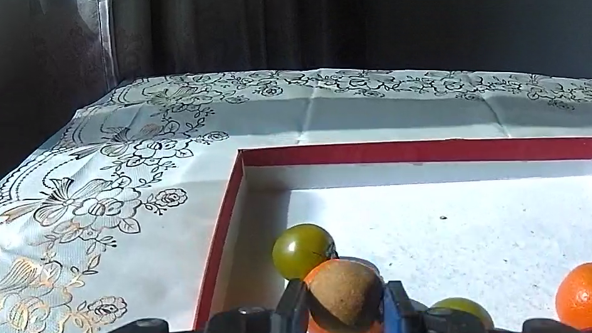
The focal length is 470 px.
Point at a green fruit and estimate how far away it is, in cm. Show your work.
Position in the image: (302, 248)
Endpoints: (275, 267), (327, 232)
Size in pixels = √((327 - 275)² + (267 - 232)²) = 63 px
Physical size ≈ 3.4 cm
Distance from the camera = focal length · physical size / size in pixels = 470 · 3.4 / 63 = 25.4 cm
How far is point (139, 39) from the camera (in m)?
0.631
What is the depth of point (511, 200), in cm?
33.1
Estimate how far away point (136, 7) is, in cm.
61.0
